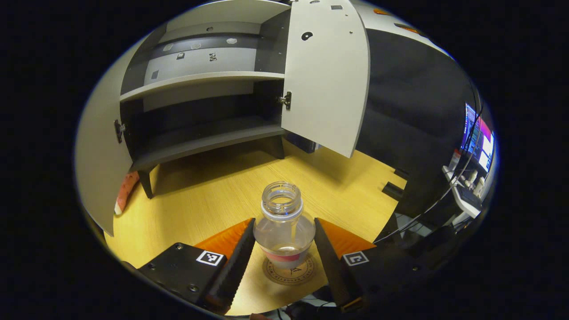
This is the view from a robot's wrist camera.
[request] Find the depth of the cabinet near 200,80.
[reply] 23.9 cm
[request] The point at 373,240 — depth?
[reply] 20.5 cm
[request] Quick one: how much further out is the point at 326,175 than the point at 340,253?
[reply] 32.2 cm
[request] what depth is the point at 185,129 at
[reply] 39.2 cm
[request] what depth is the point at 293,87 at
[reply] 31.6 cm
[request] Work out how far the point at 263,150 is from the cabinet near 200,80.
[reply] 34.2 cm
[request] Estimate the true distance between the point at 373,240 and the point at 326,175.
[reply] 24.3 cm
